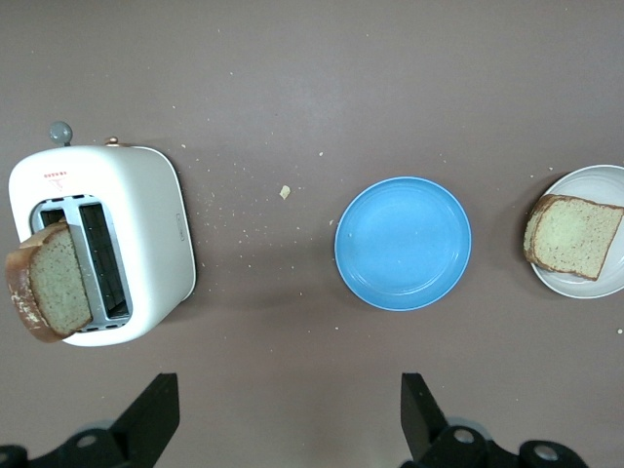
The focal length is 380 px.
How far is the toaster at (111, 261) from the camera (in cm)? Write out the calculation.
True size ~ 21.4 cm
Edges: (82, 146), (131, 339)
Size in pixels = sqrt((131 - 82)**2 + (339 - 146)**2) = 199 px
Distance = focal length * true size / size in pixels = 380 * 21.4 / 199 = 40.9 cm
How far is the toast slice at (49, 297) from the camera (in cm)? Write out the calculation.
True size ~ 10.3 cm
Edges: (32, 236), (61, 338)
Size in pixels = sqrt((61 - 32)**2 + (338 - 236)**2) = 106 px
Distance = focal length * true size / size in pixels = 380 * 10.3 / 106 = 36.9 cm
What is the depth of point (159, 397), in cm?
13.1
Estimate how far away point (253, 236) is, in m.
0.565
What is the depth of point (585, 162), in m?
0.551
